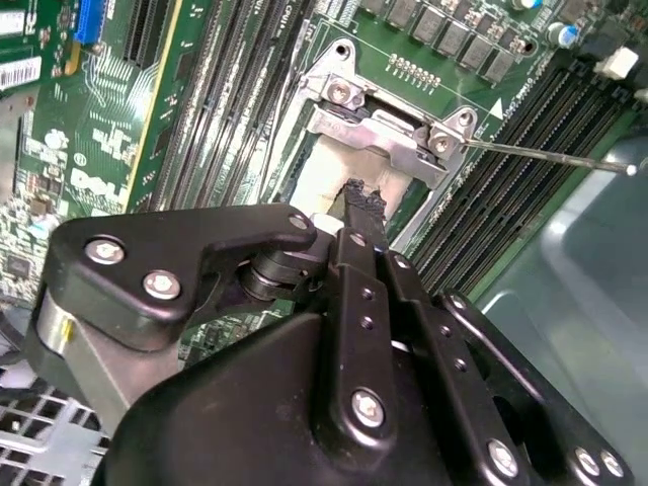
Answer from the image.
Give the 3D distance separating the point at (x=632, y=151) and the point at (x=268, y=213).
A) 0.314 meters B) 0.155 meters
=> B)
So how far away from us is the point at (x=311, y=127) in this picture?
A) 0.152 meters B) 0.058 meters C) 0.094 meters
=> A)
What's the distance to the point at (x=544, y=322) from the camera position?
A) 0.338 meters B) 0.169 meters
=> B)
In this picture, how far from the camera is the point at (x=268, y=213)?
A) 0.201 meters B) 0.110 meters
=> B)
